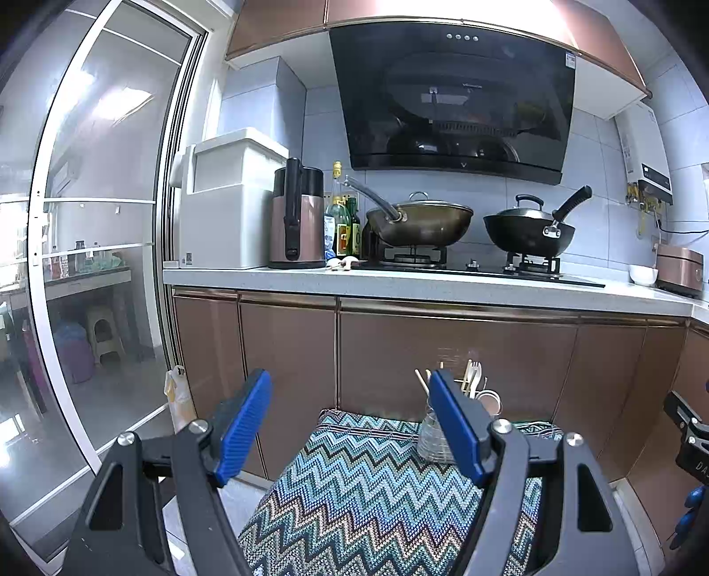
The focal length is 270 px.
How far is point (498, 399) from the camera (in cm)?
42.1
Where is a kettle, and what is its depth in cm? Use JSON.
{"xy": [299, 199], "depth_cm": 58.9}
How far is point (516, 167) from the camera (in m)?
0.834
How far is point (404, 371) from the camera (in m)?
0.572
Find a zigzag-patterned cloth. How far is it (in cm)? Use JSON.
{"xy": [358, 504], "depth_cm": 35.0}
